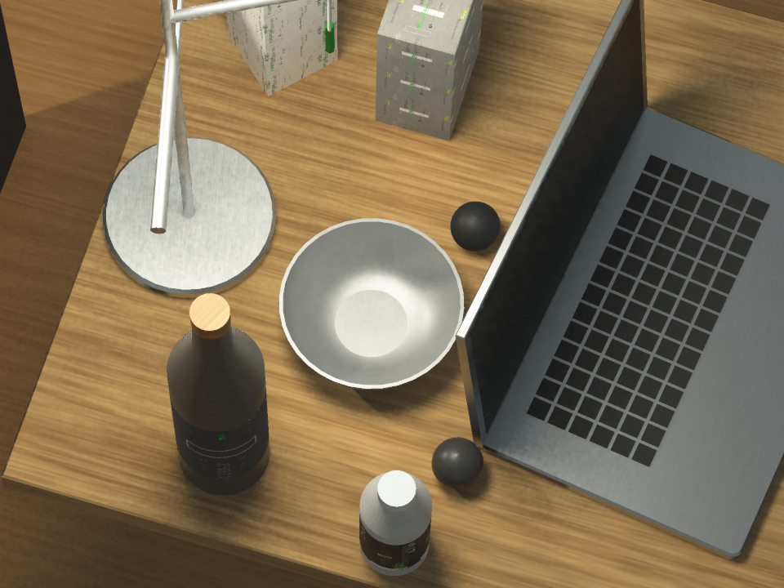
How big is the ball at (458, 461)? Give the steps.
Actual span ≈ 4.2 cm
Edge pixels: (439, 481), (475, 444)
Apparent span = sqrt((475 - 439)^2 + (481 - 444)^2) = 52 px
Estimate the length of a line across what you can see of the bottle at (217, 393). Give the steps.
Actual span ≈ 7.4 cm
Edge pixels: (170, 397), (265, 390)
Apparent span = sqrt((265 - 170)^2 + (397 - 390)^2) = 95 px
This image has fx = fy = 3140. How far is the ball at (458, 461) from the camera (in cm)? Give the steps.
Distance = focal length * actual span / apparent span = 3140 * 4.2 / 52 = 253.6 cm
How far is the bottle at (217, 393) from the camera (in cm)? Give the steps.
Distance = focal length * actual span / apparent span = 3140 * 7.4 / 95 = 244.6 cm
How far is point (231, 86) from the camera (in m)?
2.731
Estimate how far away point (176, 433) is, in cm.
251.2
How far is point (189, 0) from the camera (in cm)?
276.4
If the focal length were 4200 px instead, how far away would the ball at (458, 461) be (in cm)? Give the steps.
Distance = focal length * actual span / apparent span = 4200 * 4.2 / 52 = 339.2 cm
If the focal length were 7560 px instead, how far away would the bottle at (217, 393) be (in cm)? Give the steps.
Distance = focal length * actual span / apparent span = 7560 * 7.4 / 95 = 588.9 cm
